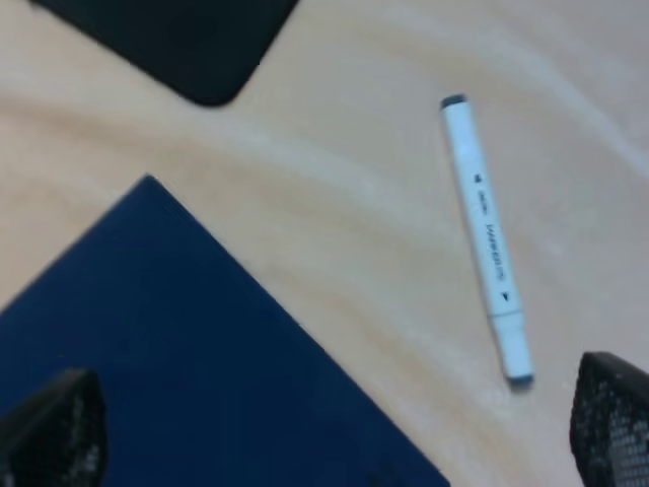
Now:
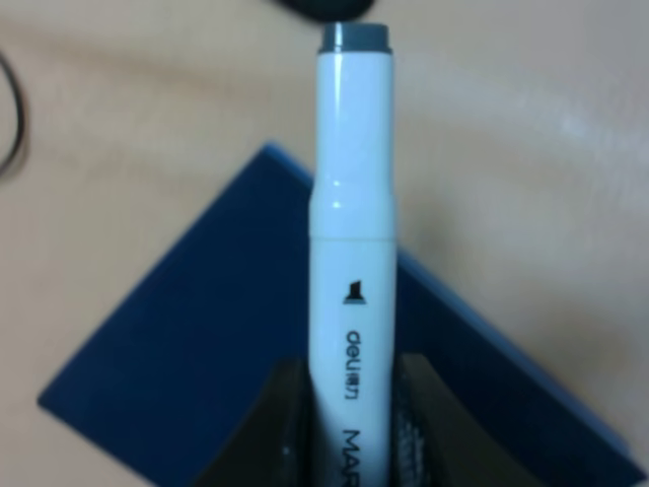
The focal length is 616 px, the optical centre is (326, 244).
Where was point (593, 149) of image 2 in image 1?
[384, 194]
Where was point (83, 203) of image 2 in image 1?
out of view
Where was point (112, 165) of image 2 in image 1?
[23, 181]
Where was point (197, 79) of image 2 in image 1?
[99, 123]
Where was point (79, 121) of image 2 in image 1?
[4, 146]
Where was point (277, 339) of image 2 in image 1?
[138, 326]
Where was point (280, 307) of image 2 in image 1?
[143, 298]
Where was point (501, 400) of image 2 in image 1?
[322, 386]
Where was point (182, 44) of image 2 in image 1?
[92, 98]
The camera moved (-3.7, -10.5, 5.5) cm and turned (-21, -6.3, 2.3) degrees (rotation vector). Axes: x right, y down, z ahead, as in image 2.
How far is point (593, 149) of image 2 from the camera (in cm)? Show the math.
In image 1: (384, 194)
Lens distortion: small
With the camera's turn undone = (384, 194) rotated by (21, 6.3, -2.3) degrees = (457, -59)
Shift in y = -59 - 149 = -208 px
Pixels from centre = -59 - 244 = -303 px
Depth = (focal length * move down - pixels from centre * move ahead) / shift = (616 * (-10.5) - (-303) * 5.5) / (-208) = (-6468 - (-1666.5)) / (-208) = -4801.5 / (-208) = 23.1 cm
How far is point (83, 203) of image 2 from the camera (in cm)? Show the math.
In image 1: out of view, so can't triangulate
Depth ~ 23.7 cm
